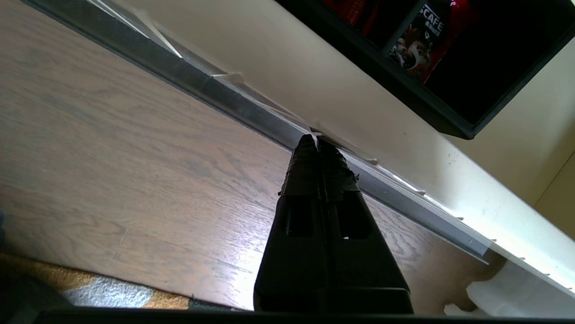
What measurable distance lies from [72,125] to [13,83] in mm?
82

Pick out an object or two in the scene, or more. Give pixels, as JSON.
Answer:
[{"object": "long dark handle bar", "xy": [251, 114]}]

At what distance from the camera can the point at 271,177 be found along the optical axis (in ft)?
1.74

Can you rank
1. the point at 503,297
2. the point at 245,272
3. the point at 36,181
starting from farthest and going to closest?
the point at 503,297, the point at 245,272, the point at 36,181

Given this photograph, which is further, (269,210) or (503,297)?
(503,297)

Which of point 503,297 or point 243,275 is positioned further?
point 503,297

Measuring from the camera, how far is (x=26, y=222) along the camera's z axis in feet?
1.43

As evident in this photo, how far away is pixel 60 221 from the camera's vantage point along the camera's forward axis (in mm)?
449

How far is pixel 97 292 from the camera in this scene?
488 mm

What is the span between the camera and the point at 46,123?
40.8 cm

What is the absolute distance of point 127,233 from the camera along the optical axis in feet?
1.59

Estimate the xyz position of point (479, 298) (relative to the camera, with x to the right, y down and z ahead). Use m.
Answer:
(0.488, 0.347, 0.734)

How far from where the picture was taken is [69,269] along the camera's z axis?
0.47 metres

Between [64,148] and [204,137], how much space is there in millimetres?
201

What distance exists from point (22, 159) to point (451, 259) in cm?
89.3

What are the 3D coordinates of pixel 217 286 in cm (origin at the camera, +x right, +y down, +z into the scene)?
(-13.9, 24.0, 56.1)

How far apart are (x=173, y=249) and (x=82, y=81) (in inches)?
11.95

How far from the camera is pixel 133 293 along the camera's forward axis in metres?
0.51
